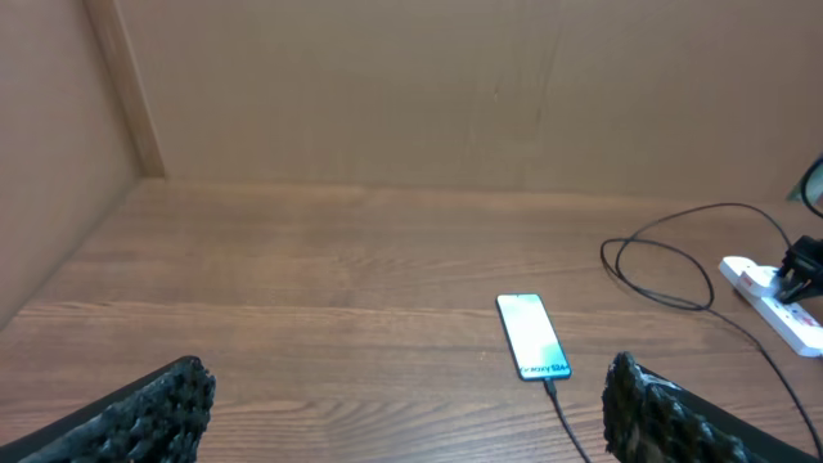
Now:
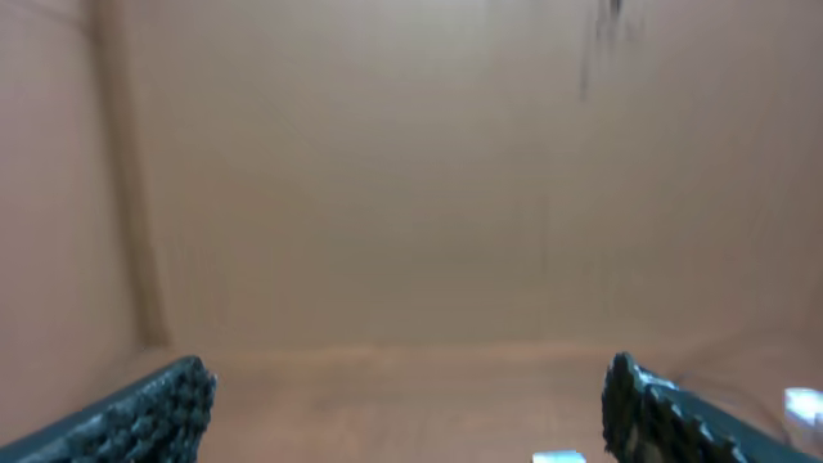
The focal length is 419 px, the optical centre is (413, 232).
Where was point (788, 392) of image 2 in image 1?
[725, 259]
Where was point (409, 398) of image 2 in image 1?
[396, 239]
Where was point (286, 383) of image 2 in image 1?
[282, 220]
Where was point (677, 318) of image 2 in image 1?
[653, 182]
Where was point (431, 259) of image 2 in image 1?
[425, 107]
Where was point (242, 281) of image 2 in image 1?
[232, 118]
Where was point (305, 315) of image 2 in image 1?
[297, 156]
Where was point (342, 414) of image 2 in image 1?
[335, 250]
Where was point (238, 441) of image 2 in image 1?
[243, 268]
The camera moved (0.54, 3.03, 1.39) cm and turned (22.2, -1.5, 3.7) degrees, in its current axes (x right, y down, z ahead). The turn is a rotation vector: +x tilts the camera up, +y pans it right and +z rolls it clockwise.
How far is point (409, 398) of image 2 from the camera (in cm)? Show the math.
Match in image 1: (396, 239)
Lens distortion: small
Corrected for the turn = (396, 239) rotated by (-22.2, 1.5, -3.7) degrees = (412, 412)
Shift in y = 412 − 398 = 14 px
Pixels from centre = 412 − 232 = 180 px
Depth = (focal length × move down − pixels from centre × move ahead) ÷ shift = (419 × 3.03 − 180 × 1.39) ÷ 14 = (1269.57 − 250.2) ÷ 14 = 1019.37 ÷ 14 = 72.8 cm
